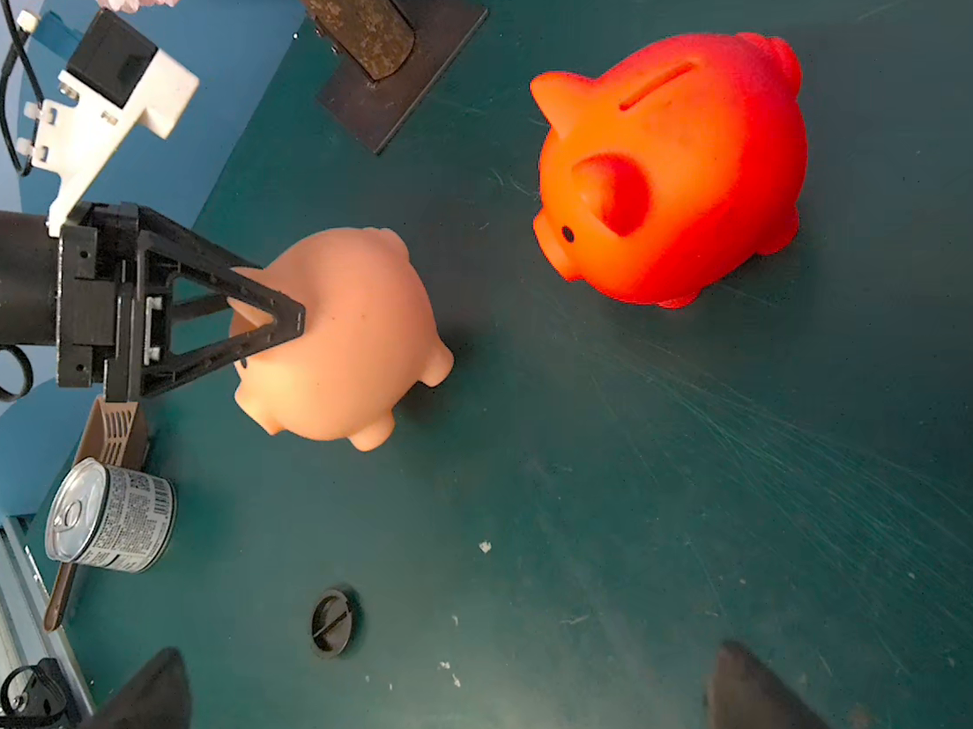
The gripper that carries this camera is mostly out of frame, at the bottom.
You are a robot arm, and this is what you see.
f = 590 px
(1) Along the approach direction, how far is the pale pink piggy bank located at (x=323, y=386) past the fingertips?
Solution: 21.3 cm
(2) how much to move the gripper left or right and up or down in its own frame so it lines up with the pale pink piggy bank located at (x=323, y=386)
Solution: 5.8 cm to the left, 6.4 cm down
